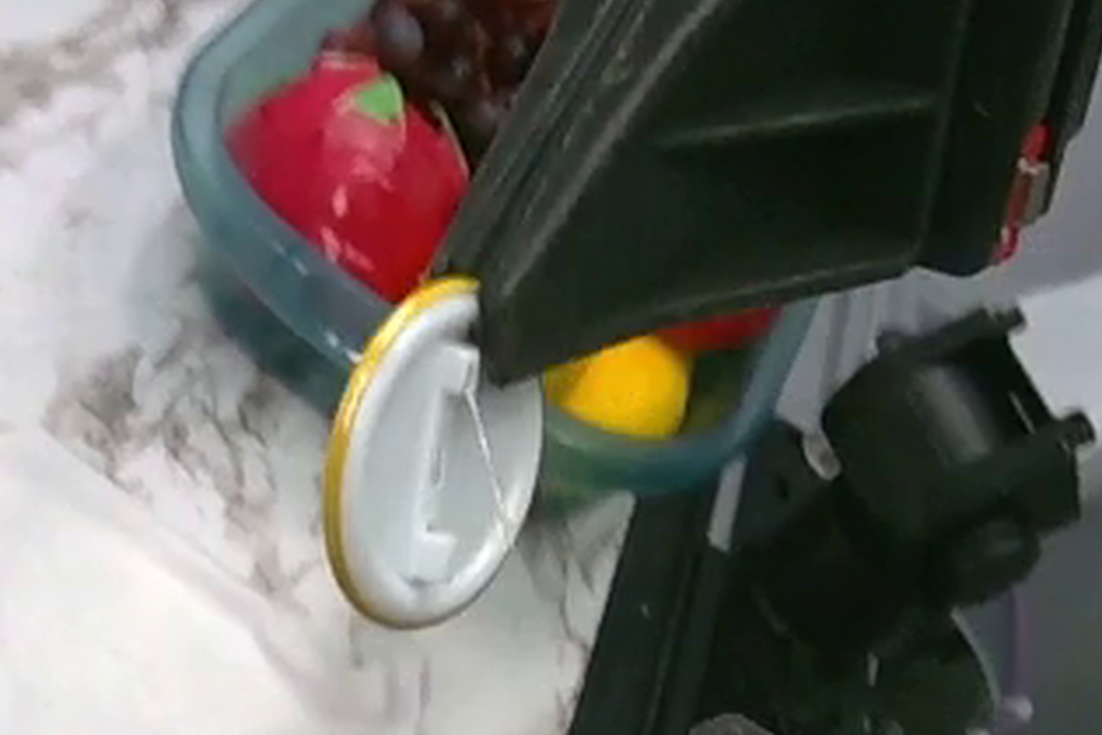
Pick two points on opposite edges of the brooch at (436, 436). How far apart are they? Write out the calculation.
Physical span ≈ 4.3 cm
Endpoints: (405, 627), (463, 278)
Apparent span = √((463 − 405)² + (627 − 278)²) = 354 px
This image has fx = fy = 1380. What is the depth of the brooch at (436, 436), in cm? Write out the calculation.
Depth = focal length × physical span / apparent span = 1380 × 4.3 / 354 = 16.8 cm
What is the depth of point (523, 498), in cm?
18.2
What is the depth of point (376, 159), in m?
0.490
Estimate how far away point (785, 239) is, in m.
0.195
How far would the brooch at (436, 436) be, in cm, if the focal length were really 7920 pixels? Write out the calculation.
Depth = focal length × physical span / apparent span = 7920 × 4.3 / 354 = 96.2 cm
